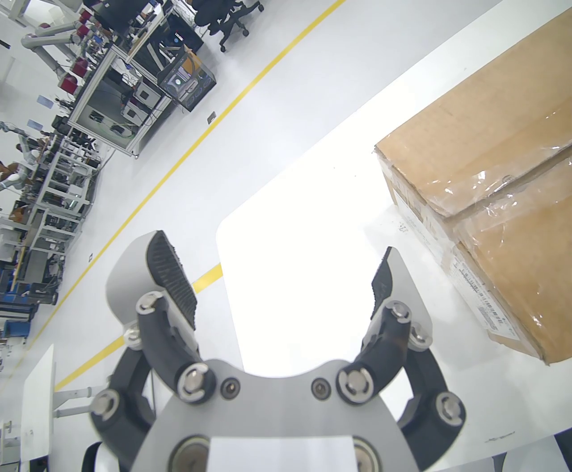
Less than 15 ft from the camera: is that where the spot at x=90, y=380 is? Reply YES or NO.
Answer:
YES
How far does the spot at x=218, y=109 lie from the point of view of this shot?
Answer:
6.9 ft
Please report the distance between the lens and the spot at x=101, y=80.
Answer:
8.4 ft
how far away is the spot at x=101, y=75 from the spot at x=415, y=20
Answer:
10.2 ft
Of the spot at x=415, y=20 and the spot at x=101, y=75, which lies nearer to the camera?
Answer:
the spot at x=415, y=20
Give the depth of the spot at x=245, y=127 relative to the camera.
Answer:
5.8 ft
